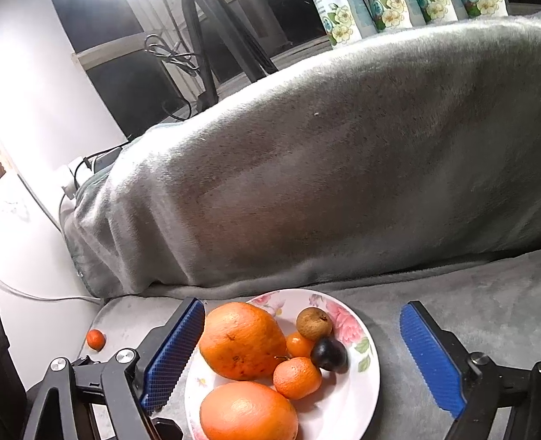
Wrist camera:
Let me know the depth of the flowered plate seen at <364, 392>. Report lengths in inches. 5.5 in
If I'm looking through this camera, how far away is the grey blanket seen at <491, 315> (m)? 0.140 m
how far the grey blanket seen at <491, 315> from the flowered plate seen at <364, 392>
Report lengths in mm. 116 mm
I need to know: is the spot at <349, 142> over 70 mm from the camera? Yes
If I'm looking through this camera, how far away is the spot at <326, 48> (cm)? 73.4 cm
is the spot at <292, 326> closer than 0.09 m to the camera No
